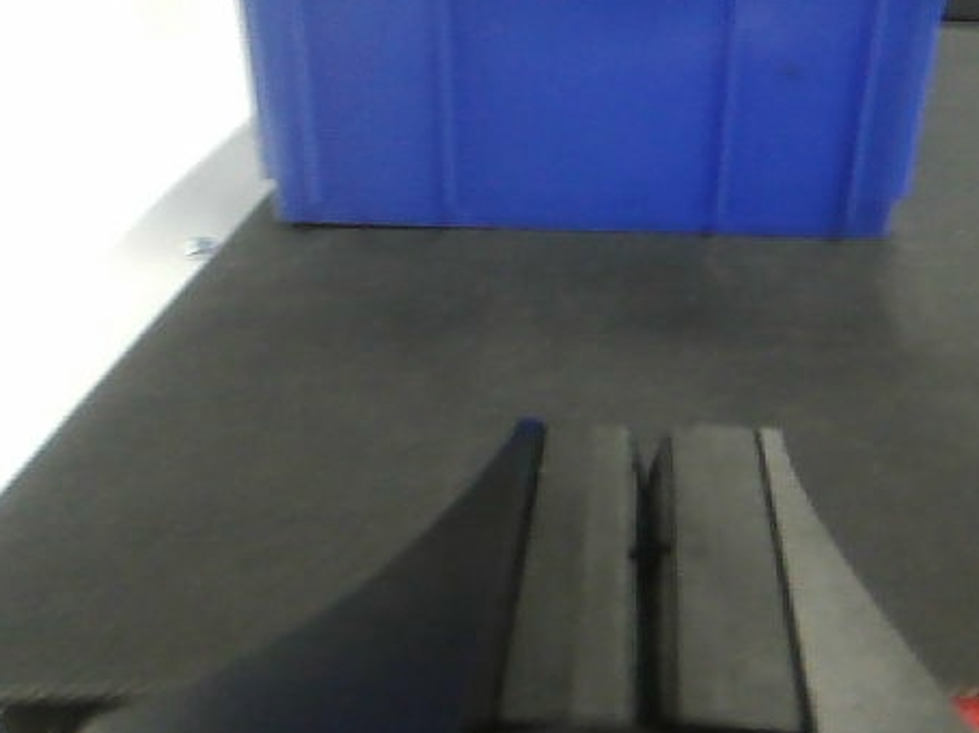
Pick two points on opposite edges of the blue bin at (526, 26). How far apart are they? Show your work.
True size ≈ 31.7 cm
Opposite edges: (245, 19), (937, 37)
Size in pixels = sqrt((937 - 245)^2 + (37 - 19)^2) = 692 px
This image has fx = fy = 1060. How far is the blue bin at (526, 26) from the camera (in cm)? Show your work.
Depth = focal length * true size / size in pixels = 1060 * 31.7 / 692 = 48.6 cm
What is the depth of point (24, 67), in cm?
82.8
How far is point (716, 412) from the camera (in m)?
0.394
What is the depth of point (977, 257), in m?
0.537
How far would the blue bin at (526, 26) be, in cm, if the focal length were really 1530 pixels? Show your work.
Depth = focal length * true size / size in pixels = 1530 * 31.7 / 692 = 70.1 cm
